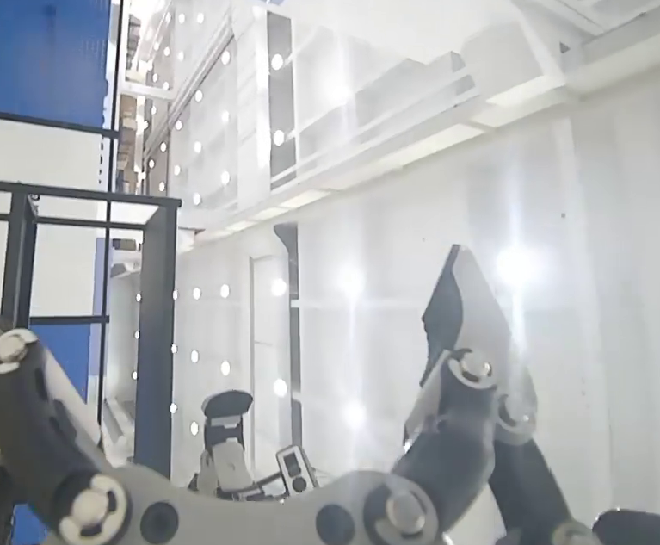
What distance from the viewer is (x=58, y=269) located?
2.675 metres

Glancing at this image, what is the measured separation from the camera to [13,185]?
75.5 cm

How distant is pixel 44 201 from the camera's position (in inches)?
101.37

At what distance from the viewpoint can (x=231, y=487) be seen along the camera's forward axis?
46.0 centimetres

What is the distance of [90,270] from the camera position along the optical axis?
9.234 ft

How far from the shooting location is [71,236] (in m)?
2.721

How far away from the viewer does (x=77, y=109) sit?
9.003 feet

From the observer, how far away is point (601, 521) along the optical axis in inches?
23.06
